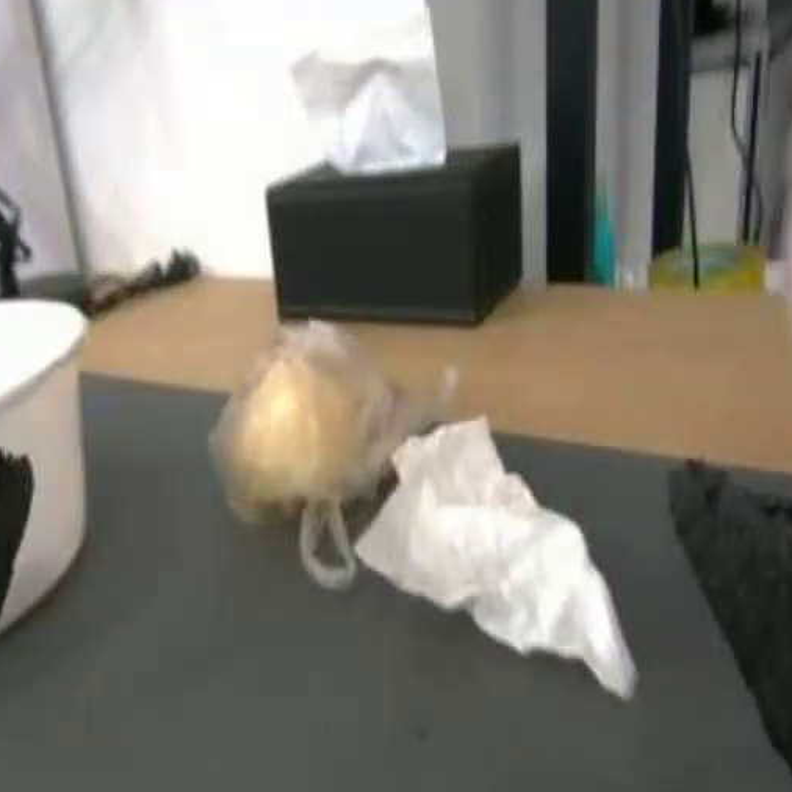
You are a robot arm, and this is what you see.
Input: Can you estimate how long the black tissue box is, in cm?
Output: ~22.6 cm
Input: What's the z-distance of the white napkin @ 464,540 from the camera, in cm?
Output: ~33.5 cm
Input: How far does the camera sit from the black tissue box, in cm?
Output: ~63.9 cm
